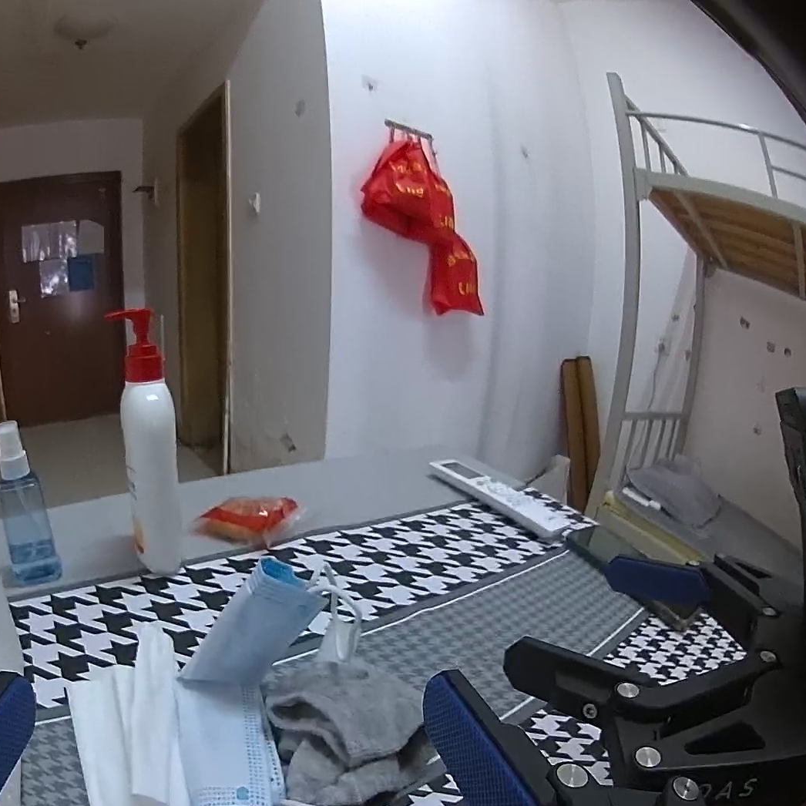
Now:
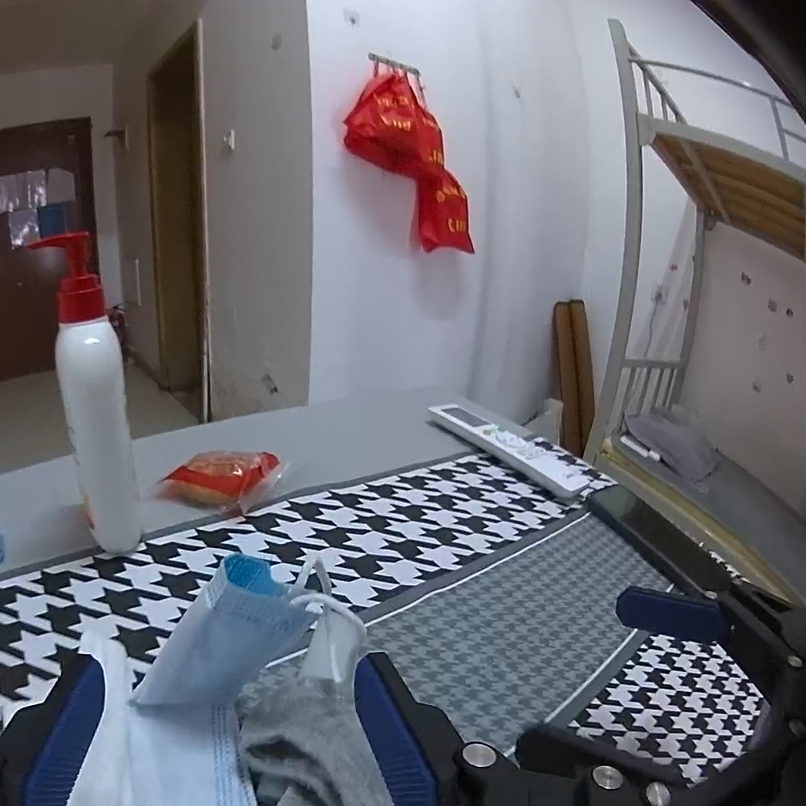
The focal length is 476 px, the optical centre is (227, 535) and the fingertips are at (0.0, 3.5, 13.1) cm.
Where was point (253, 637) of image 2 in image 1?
[281, 619]
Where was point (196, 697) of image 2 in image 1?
[230, 675]
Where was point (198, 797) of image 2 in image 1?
[232, 747]
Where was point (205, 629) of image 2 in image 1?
[243, 612]
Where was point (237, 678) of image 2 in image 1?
[264, 660]
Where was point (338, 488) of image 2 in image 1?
[347, 529]
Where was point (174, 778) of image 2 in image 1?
[213, 733]
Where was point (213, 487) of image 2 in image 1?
[243, 524]
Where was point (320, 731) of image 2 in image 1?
[328, 696]
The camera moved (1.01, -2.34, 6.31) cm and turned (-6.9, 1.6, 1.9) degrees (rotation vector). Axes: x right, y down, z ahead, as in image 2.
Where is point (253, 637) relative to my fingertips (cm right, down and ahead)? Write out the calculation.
Same point in image 1: (281, 619)
Lens distortion: small
With the camera's turn undone = (281, 619) rotated by (6.9, -1.6, -1.9) degrees = (269, 559)
Shift in y = 559 - 637 = -78 px
Pixels from centre = 559 - 535 = 24 px
Depth = (focal length * move down - pixels from centre * move ahead) / shift = (476 * (-2.34) - 24 * 6.31) / (-78) = (-1113.84 - 151.44) / (-78) = -1265.28 / (-78) = 16.2 cm
Right of the camera = (x - centre x) * depth / focal length = (253 - 227) * 16.2 / 476 = 0.9 cm
Down from the camera = (y - centre y) * depth / focal length = (637 - 535) * 16.2 / 476 = 3.5 cm
Offset = (right, down, depth) - fingertips = (0.9, 3.5, 16.2) - (0.0, 3.5, 13.1) = (0.9, 0.0, 3.1) cm
If I closed now, would that point be between the fingertips? no
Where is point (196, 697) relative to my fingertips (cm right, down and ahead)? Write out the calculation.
Same point in image 1: (230, 675)
Lens distortion: small
With the camera's turn undone = (230, 675) rotated by (6.9, -1.6, -1.9) degrees = (220, 615)
Shift in y = 615 - 697 = -82 px
Pixels from centre = 615 - 535 = 80 px
Depth = (focal length * move down - pixels from centre * move ahead) / shift = (476 * (-2.34) - 80 * 6.31) / (-82) = (-1113.84 - 504.8) / (-82) = -1618.64 / (-82) = 19.7 cm
Right of the camera ~ -1.4 cm
Down from the camera ~ 7.0 cm
Offset = (right, down, depth) - fingertips = (-1.4, 7.0, 19.7) - (0.0, 3.5, 13.1) = (-1.4, 3.5, 6.6) cm
If I closed now, would that point be between the fingertips? no
